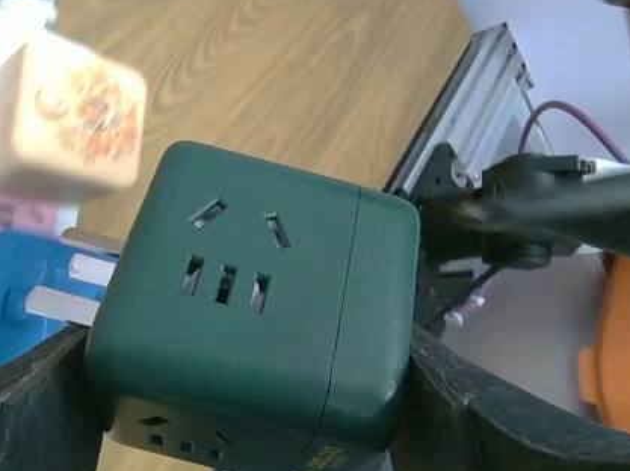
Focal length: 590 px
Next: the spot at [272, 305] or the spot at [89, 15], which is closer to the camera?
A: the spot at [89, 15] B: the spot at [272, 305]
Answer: B
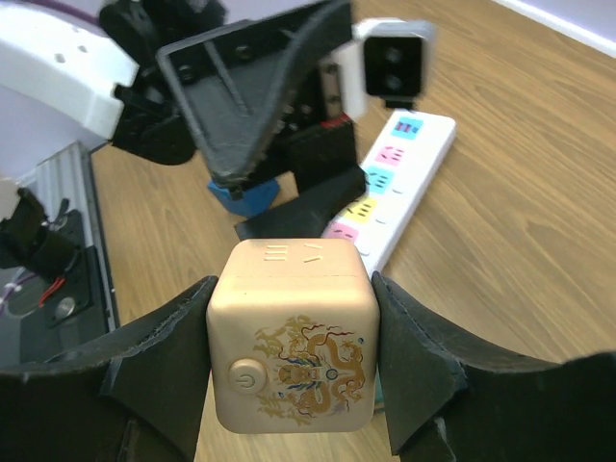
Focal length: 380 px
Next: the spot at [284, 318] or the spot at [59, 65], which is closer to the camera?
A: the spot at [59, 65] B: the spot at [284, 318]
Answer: B
